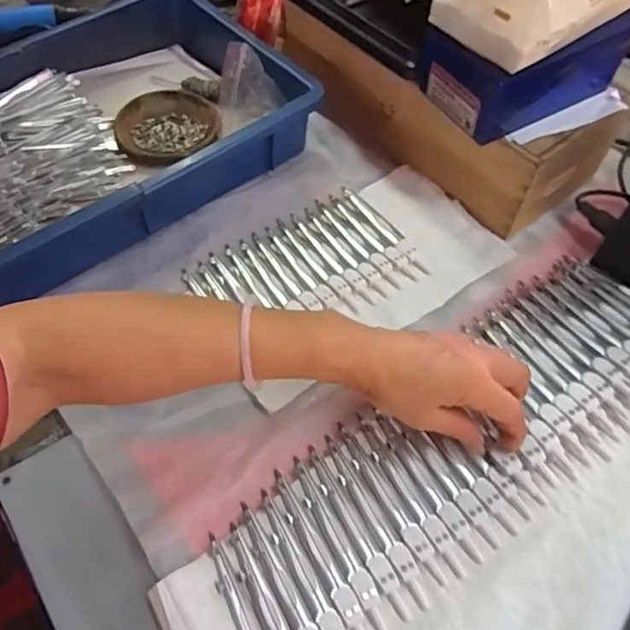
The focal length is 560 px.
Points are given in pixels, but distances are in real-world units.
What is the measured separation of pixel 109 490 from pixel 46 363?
12.9 centimetres

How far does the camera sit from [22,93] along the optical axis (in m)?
0.614

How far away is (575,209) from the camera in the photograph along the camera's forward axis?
57.3cm

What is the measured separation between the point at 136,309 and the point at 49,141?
36.1 centimetres

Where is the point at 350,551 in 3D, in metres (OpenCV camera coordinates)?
(0.023, 0.164, 0.386)

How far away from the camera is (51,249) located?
0.457 m

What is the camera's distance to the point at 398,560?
380mm

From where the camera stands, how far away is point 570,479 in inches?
16.66

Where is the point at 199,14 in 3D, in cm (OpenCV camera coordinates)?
(-14.2, -36.4, 67.8)

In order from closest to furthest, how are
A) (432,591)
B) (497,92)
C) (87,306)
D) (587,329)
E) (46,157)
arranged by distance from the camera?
1. (87,306)
2. (432,591)
3. (497,92)
4. (587,329)
5. (46,157)

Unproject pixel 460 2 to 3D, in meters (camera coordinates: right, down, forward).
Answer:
(0.105, -0.230, 0.429)

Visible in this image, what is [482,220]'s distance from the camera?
55.2 centimetres

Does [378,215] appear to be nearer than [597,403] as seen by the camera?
No

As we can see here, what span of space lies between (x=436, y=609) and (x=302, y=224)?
356 millimetres

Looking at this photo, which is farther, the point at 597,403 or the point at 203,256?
the point at 203,256

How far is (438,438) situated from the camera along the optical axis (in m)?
0.438

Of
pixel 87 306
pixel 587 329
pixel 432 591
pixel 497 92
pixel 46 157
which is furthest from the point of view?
pixel 46 157

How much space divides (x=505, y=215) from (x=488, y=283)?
0.065 metres

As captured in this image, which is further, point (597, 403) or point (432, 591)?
point (597, 403)

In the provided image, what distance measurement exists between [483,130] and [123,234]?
0.327 meters

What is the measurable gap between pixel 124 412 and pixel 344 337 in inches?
7.87

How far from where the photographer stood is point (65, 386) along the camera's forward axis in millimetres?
332

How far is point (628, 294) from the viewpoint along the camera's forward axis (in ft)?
1.642
